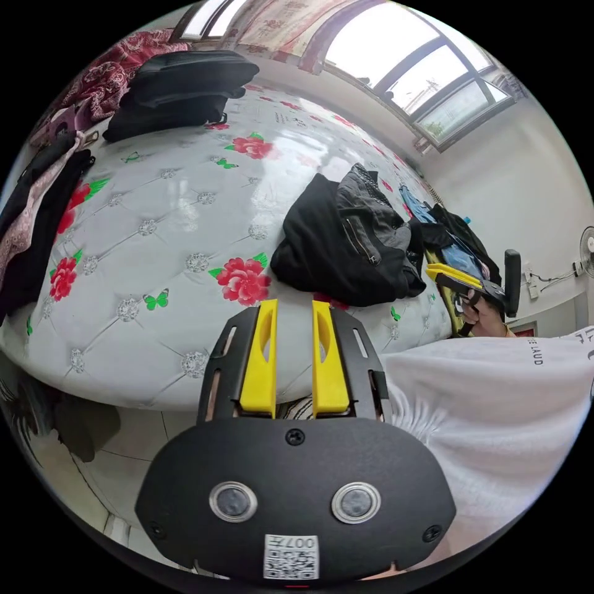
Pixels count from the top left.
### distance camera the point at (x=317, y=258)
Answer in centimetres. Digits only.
26.9

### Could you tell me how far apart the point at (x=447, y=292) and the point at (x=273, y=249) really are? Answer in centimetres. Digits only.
76.2

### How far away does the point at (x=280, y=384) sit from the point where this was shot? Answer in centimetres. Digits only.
23.6

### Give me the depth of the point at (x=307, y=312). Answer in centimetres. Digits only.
28.4

